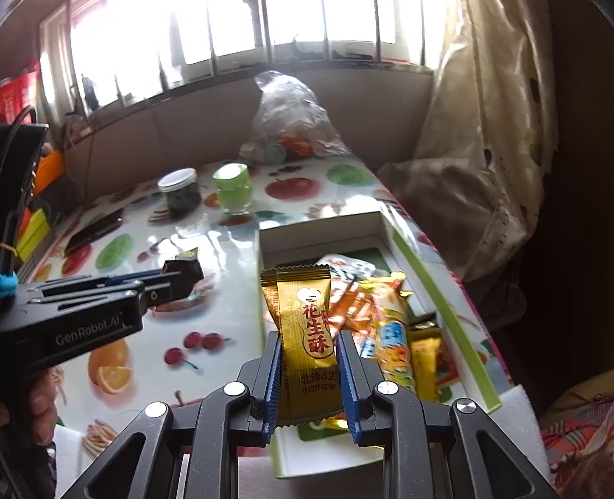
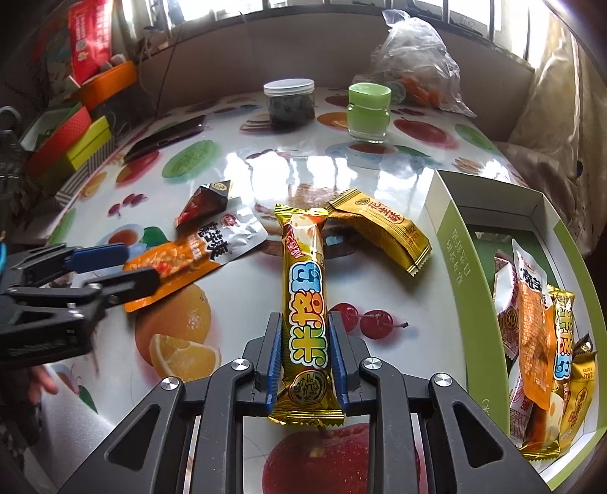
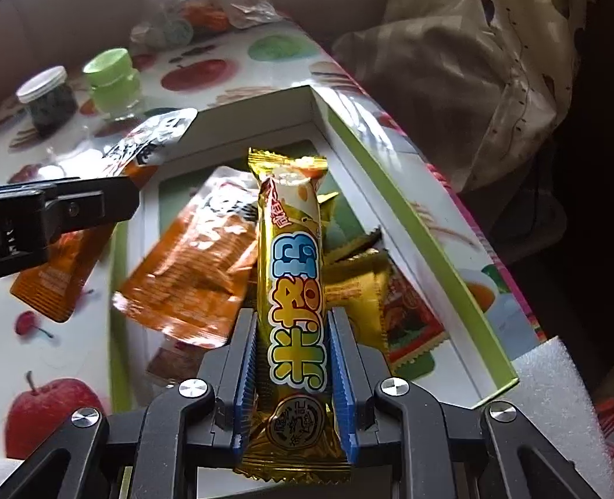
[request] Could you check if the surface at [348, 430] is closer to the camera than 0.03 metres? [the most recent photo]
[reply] Nope
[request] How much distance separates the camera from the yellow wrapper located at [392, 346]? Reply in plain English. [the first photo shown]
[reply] Maybe 0.150 metres.
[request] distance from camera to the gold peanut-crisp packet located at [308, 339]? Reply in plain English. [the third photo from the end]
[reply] Its depth is about 0.109 metres.
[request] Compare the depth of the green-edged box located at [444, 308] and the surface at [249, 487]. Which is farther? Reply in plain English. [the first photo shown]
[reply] My answer is the green-edged box located at [444, 308].
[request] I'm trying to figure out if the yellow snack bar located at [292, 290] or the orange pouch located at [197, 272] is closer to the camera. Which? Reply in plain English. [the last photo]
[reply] The yellow snack bar, by the look of it.
